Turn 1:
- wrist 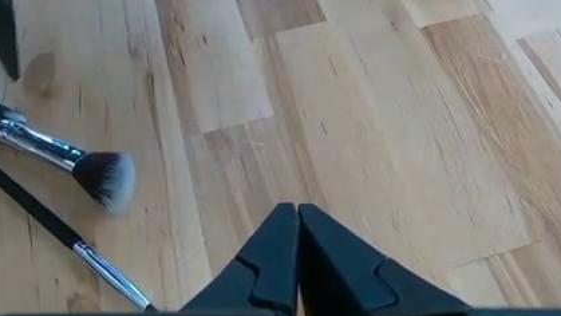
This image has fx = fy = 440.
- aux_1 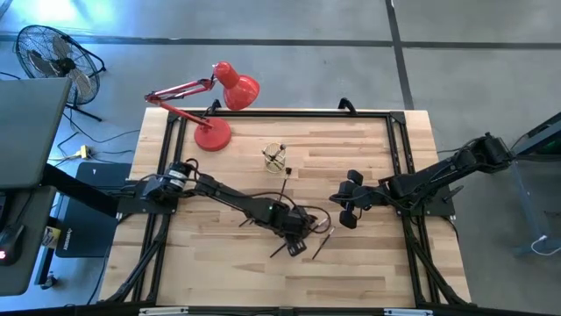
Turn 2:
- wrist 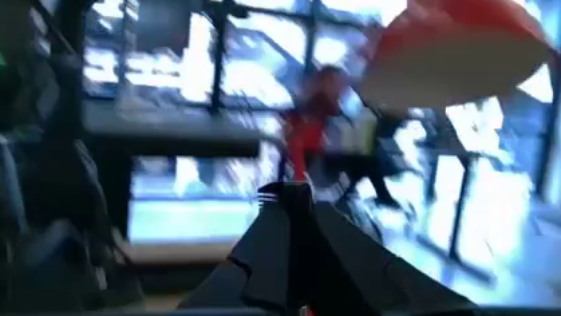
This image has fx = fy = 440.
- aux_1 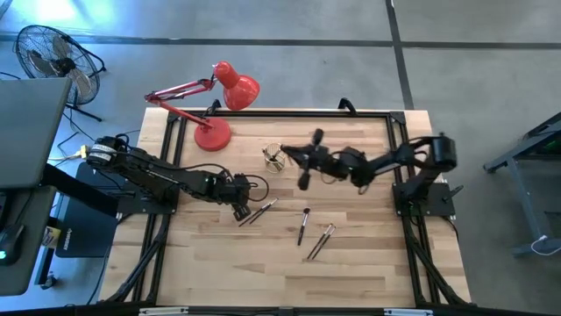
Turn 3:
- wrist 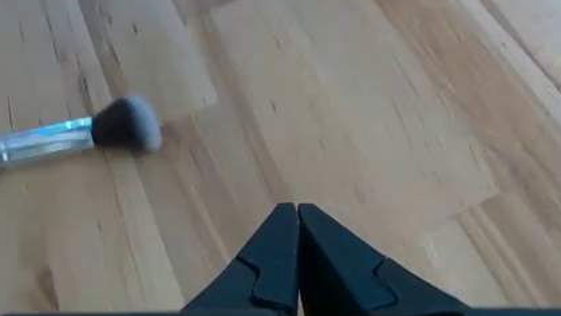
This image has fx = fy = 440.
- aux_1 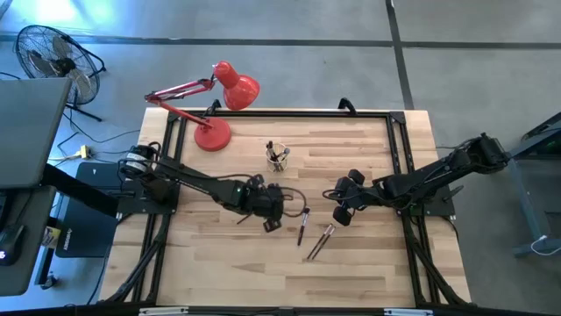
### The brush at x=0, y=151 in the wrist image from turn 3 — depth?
I'd say 175mm.

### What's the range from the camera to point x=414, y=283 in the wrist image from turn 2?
About 67mm.

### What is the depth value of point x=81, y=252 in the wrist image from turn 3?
Around 165mm.

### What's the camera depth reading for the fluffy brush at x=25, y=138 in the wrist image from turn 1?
The camera is 190mm from the fluffy brush at x=25, y=138 in the wrist image from turn 1.

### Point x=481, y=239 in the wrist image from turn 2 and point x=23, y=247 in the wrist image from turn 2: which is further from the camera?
Point x=481, y=239 in the wrist image from turn 2.

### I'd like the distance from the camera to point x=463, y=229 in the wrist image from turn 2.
It's 3710mm away.

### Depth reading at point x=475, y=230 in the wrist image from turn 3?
Approximately 164mm.

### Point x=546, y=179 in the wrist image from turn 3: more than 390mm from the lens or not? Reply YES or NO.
NO

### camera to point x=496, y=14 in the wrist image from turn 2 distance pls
Somewhere near 241mm.

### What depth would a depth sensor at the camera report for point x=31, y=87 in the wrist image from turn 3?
195mm or so.

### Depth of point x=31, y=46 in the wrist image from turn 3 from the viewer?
About 204mm.

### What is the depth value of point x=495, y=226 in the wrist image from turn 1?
Around 178mm.

